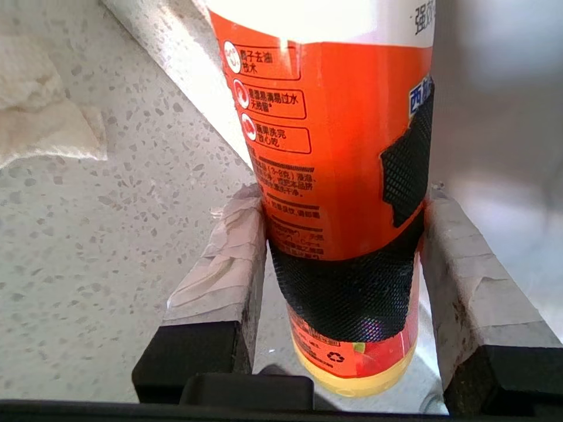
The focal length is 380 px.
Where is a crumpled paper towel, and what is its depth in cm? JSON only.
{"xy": [0, 111], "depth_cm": 14.4}
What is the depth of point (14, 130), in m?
0.15
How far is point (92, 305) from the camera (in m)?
0.18
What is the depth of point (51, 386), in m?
0.17
